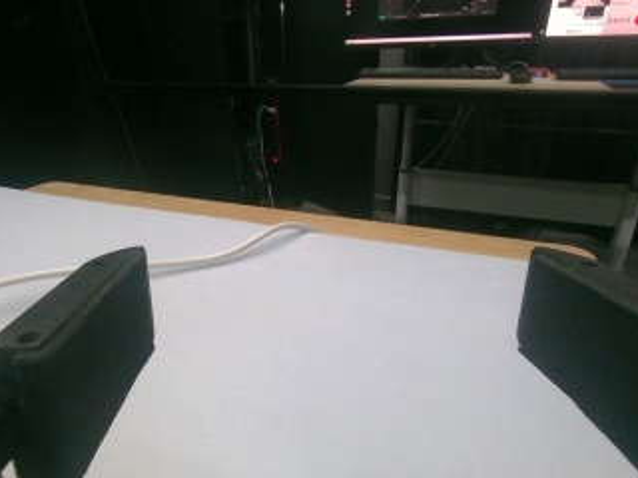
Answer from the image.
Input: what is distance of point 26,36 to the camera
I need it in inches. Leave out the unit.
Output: 47.6
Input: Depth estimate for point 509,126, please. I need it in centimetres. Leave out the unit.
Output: 196.5
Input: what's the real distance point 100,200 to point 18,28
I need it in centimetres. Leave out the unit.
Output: 93.7
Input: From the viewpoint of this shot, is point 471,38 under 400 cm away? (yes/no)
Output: Yes
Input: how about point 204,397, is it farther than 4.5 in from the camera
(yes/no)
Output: Yes
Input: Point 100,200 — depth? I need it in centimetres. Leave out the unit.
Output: 63.9
